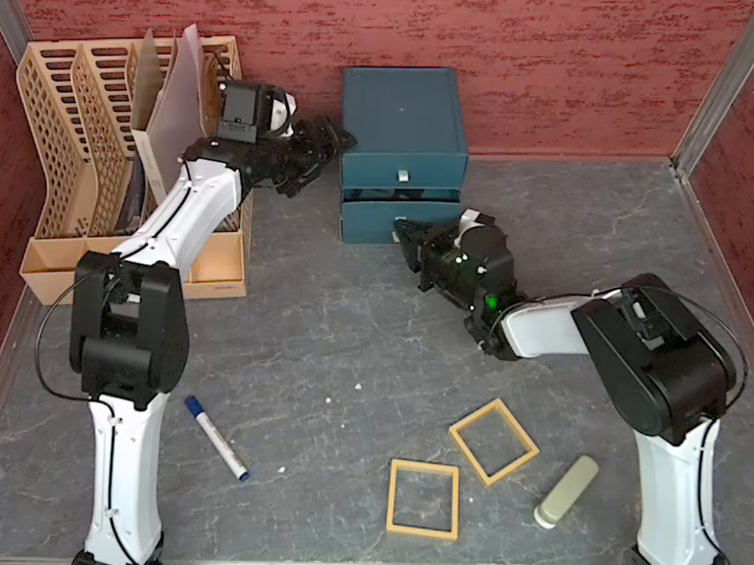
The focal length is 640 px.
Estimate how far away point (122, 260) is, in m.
0.584
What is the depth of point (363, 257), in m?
1.090
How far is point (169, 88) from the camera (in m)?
0.898
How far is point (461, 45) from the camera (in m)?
1.075
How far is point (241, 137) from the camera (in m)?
0.787
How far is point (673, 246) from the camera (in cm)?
111.7
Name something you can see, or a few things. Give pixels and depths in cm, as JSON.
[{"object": "brown printed cardboard sheet", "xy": [150, 69], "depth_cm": 98.6}]
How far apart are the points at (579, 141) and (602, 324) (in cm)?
75.1
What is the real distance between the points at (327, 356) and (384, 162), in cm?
30.6
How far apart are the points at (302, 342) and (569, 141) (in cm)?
66.1
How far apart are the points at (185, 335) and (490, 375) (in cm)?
51.6
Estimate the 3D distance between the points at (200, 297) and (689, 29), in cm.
91.8
